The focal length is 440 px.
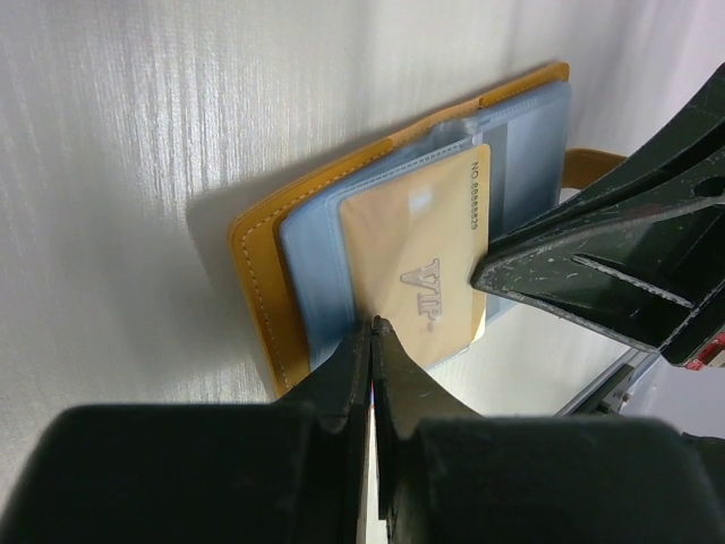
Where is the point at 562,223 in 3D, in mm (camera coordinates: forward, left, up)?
(160, -70, 18)

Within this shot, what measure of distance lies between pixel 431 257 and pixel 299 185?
0.185 ft

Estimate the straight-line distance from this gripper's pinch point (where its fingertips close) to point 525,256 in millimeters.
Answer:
61

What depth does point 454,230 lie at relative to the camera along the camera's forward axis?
0.152 meters

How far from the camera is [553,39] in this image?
0.171 metres

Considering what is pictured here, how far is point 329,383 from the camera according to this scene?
0.293 feet

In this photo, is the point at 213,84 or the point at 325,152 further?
the point at 325,152

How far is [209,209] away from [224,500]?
0.281 feet

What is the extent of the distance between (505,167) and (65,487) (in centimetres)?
15.8

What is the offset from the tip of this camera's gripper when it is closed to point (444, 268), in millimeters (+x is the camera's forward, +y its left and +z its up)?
(8, -26, 21)

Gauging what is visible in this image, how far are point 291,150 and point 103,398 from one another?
0.249ft

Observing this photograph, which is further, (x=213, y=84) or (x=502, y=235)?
(x=502, y=235)

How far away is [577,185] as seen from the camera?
0.662ft

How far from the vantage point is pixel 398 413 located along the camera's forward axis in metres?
0.073

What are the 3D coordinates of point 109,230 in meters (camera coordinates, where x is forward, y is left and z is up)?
(0.092, 0.054, 0.009)

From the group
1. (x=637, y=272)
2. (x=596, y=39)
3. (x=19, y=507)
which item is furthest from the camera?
(x=596, y=39)

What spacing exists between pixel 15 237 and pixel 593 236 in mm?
164

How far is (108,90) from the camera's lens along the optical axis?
8.3 cm

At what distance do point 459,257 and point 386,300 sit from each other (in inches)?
1.32

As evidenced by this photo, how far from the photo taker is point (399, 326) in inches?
6.10

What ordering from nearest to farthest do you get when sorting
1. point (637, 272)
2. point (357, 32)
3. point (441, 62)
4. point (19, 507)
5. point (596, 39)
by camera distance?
point (19, 507)
point (357, 32)
point (441, 62)
point (637, 272)
point (596, 39)

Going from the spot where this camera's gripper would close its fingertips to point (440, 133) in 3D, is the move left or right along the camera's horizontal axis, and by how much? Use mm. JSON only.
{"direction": "right", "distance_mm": 22}

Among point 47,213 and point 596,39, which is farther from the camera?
point 596,39

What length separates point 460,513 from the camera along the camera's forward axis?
0.029m

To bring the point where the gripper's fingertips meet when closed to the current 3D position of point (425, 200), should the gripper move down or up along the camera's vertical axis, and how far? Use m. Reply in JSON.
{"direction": "up", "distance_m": 0.042}

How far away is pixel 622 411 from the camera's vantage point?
546mm

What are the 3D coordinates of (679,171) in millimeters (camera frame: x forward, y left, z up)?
(152, -108, 35)
